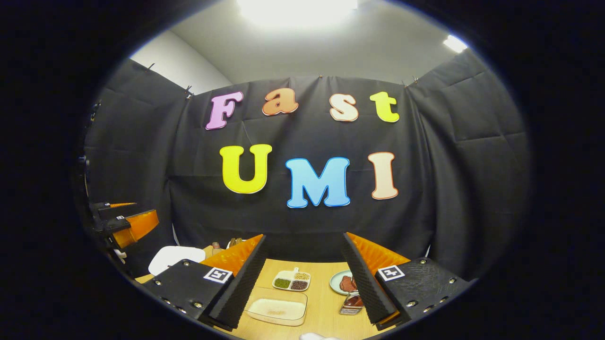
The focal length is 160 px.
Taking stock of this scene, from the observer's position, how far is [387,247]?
711 mm

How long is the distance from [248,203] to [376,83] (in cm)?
136.2

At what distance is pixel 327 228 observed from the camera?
77.8 cm

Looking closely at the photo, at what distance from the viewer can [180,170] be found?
81.7 cm

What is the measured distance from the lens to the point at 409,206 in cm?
73.0

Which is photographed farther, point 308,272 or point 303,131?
point 303,131

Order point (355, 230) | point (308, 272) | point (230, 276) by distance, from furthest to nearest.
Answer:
point (355, 230) > point (308, 272) > point (230, 276)

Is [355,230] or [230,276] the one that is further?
[355,230]

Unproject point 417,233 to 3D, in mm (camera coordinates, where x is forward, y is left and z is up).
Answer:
(656, -681, -408)

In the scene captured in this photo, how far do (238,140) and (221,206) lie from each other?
1.562 feet

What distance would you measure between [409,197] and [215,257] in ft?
3.19

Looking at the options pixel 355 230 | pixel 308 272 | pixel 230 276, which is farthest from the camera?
pixel 355 230

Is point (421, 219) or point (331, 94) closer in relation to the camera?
point (421, 219)

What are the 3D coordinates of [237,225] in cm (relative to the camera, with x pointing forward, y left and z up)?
(80.5, 40.1, -35.4)

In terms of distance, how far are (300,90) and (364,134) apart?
0.54 m

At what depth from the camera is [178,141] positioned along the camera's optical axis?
0.83m

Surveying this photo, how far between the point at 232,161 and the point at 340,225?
29.37 inches

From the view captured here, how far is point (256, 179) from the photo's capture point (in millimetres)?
818

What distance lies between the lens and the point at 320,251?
76.3 cm

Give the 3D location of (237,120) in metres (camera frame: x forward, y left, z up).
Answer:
(0.880, 0.432, 0.395)

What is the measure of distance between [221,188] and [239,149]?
0.945ft

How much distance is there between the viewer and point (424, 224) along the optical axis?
0.65 metres

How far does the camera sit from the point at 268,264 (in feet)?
2.13
